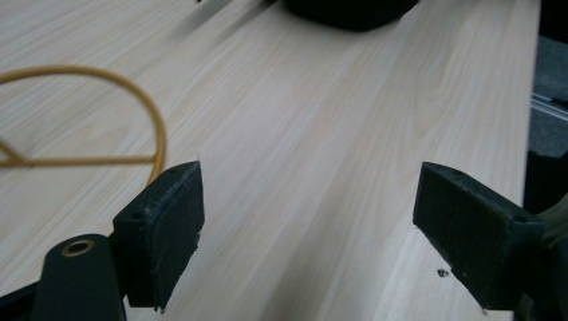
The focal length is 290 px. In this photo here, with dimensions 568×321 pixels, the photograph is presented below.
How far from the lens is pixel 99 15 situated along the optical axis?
24.7 centimetres

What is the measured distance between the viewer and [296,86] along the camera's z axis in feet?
0.709

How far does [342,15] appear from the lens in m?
0.254

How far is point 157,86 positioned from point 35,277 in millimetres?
132

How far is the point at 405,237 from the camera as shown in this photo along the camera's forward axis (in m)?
0.159

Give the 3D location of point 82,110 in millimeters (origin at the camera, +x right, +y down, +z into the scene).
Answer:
(-133, -33, 190)

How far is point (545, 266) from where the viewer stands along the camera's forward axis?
0.062 metres

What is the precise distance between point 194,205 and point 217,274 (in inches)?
2.69

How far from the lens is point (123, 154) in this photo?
0.175 m

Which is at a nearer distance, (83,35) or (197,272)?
(197,272)

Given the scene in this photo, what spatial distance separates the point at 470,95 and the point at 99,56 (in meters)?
0.286

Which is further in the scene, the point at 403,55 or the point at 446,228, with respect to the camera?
the point at 403,55

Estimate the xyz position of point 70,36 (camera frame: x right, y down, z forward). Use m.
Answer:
(-0.170, -0.099, 0.230)

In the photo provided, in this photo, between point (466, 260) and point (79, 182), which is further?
point (79, 182)

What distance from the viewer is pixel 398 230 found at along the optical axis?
0.161 m

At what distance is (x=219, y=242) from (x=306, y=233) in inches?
1.81

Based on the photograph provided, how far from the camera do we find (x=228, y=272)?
14.3cm
